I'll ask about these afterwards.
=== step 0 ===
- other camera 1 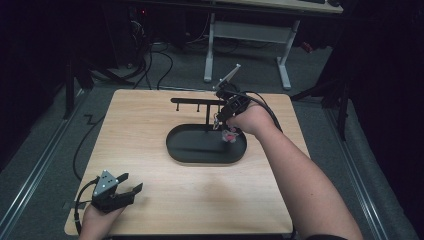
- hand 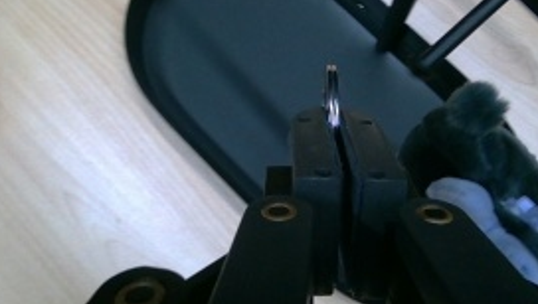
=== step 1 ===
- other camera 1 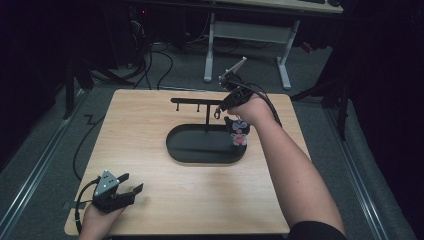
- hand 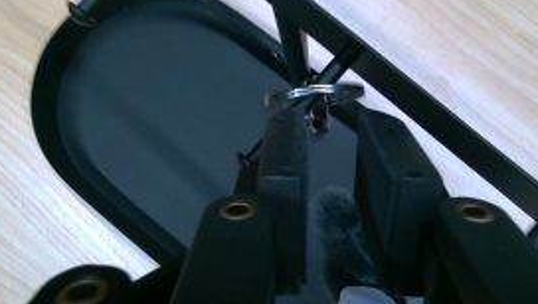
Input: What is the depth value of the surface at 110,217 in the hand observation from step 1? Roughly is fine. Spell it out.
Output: thirty centimetres
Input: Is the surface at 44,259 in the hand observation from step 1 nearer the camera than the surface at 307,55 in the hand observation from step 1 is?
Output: no
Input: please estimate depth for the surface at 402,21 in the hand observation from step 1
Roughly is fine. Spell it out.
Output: thirty centimetres
